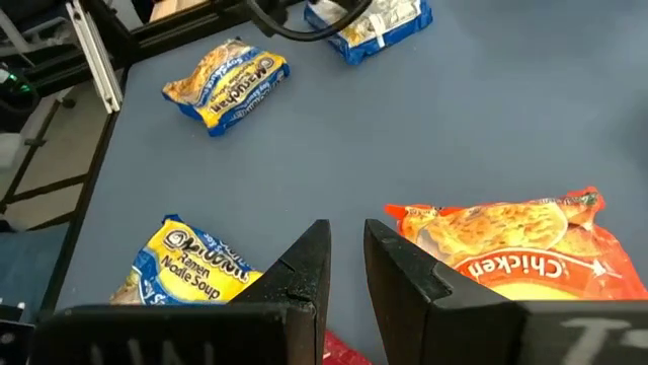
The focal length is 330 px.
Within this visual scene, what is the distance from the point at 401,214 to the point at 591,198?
113mm

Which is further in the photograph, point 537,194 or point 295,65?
point 295,65

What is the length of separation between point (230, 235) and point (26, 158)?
102.14 inches

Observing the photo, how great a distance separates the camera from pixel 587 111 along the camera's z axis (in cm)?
26.2

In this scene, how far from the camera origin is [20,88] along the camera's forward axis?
53.1cm

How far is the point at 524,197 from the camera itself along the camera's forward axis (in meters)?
0.239

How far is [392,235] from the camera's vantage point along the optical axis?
0.091 meters

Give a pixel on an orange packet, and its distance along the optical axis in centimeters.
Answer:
[506, 238], 18.9 centimeters

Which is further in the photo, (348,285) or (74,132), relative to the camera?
(74,132)

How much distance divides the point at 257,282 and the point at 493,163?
0.247m

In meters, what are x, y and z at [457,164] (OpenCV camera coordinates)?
(0.110, -0.013, 0.268)

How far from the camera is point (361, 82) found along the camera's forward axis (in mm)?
351

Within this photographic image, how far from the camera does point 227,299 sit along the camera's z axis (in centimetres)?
23.2

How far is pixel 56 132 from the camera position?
7.186ft

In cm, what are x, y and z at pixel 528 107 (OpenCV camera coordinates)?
(17.5, -6.2, 27.9)

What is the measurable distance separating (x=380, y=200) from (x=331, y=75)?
0.564 feet

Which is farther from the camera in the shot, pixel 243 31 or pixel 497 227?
pixel 243 31

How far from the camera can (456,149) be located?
276 millimetres
